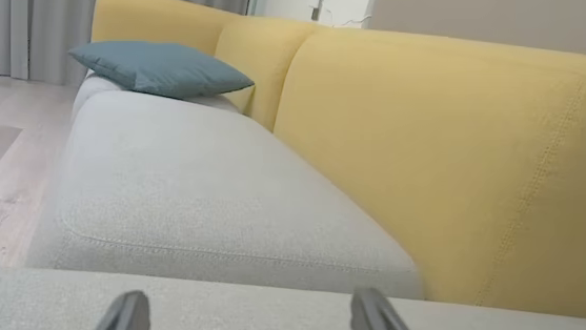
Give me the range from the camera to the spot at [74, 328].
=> 0.341 m
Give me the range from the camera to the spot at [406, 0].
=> 1.751 m
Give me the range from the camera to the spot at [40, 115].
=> 2.546 m
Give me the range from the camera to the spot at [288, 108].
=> 1.628 m
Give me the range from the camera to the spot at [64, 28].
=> 3.493 m
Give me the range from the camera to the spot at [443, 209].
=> 0.839 m
